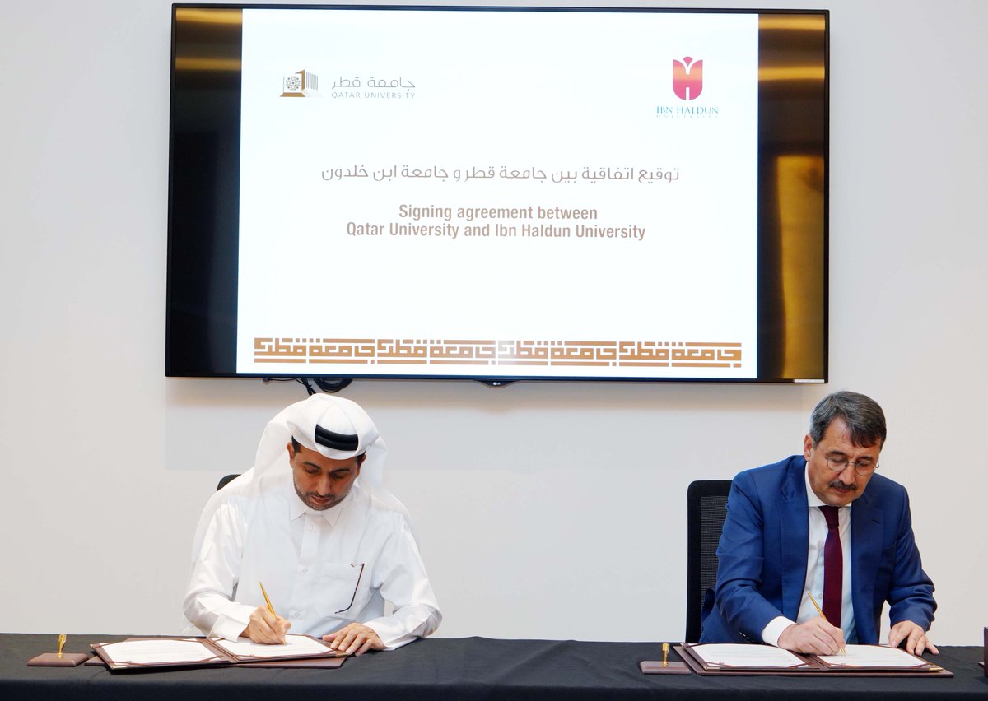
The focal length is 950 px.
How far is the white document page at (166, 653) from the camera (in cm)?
210.2
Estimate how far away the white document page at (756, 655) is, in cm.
219.3
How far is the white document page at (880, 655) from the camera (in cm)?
221.7
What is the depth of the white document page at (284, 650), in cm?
218.6
